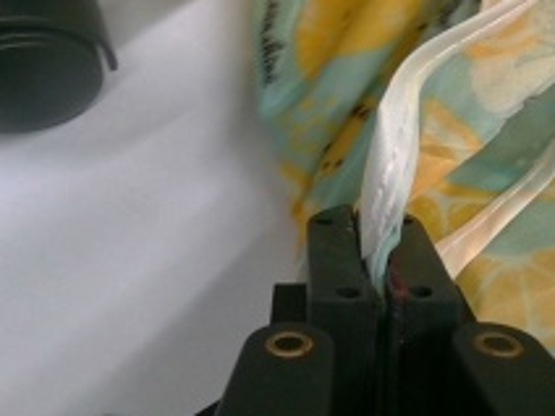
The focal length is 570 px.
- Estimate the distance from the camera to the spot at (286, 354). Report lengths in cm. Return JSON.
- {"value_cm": 6.9}
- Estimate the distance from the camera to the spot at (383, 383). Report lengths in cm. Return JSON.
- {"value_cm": 8.2}
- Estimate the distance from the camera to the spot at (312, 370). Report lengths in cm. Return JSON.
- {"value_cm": 6.6}
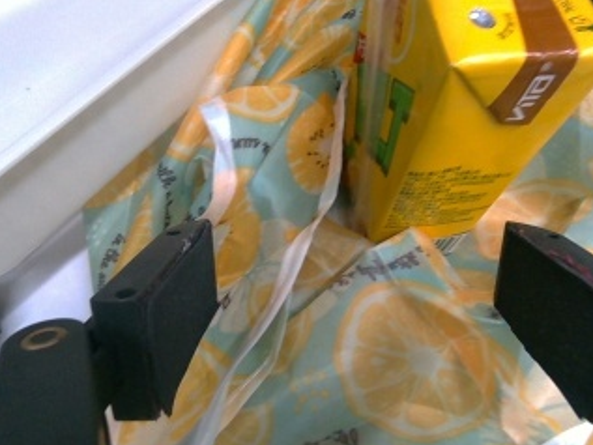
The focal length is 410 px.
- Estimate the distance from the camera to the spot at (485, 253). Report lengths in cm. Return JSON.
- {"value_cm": 18.5}
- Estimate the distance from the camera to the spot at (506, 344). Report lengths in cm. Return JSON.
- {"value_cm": 14.3}
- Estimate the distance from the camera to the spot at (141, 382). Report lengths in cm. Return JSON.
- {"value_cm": 7.3}
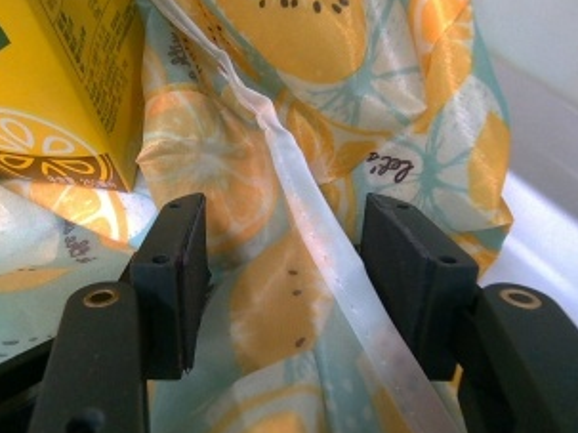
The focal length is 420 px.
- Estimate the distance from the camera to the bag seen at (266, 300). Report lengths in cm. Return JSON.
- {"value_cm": 8.2}
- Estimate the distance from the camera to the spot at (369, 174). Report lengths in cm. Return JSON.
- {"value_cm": 9.5}
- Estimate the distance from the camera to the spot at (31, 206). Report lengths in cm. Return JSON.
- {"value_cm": 9.2}
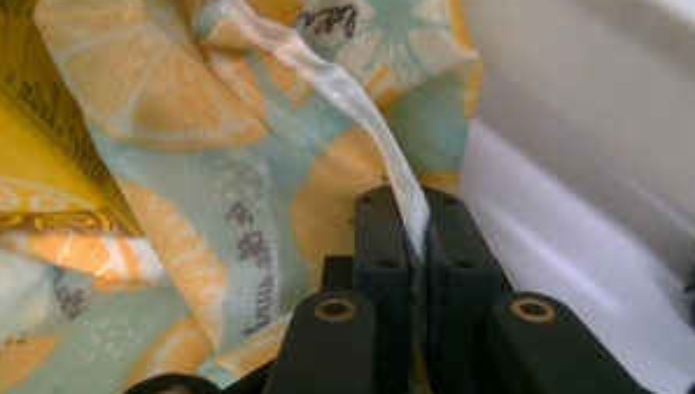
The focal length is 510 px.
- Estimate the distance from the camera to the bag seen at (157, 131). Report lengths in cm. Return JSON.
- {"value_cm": 9.8}
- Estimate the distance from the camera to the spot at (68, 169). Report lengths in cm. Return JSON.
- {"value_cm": 9.7}
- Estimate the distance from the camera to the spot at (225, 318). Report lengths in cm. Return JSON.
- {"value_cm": 9.3}
